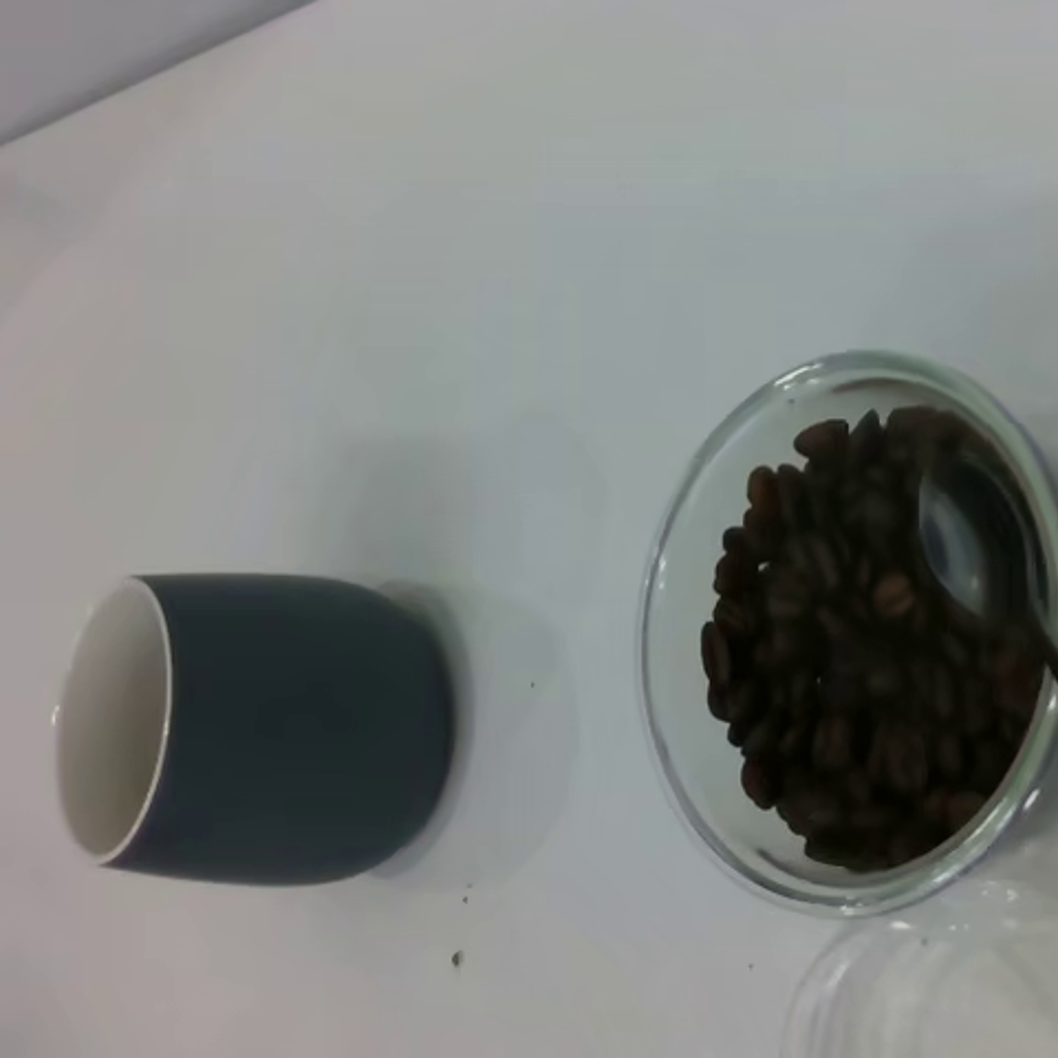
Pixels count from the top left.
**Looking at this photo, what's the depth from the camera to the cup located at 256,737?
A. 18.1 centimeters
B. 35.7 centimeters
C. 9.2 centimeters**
B

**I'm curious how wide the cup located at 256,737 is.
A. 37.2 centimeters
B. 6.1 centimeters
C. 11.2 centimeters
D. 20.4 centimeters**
C

